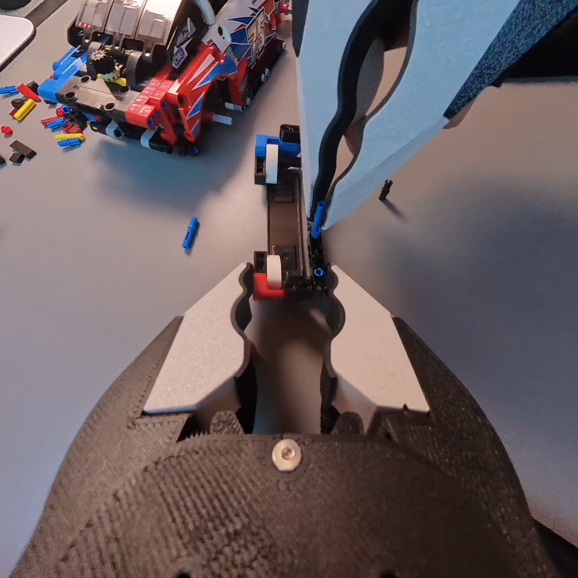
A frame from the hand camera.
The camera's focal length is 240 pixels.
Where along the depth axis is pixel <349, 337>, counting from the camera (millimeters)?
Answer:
I'd say 84 mm.
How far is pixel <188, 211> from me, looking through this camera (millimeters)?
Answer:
That's 183 mm.
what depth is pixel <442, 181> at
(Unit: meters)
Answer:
Approximately 0.179 m.
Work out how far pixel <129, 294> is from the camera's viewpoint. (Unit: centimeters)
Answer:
16.3 cm from the camera.
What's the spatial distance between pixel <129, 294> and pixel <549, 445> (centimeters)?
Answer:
Roughly 25.5 cm.
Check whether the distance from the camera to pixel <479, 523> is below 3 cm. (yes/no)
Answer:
No.
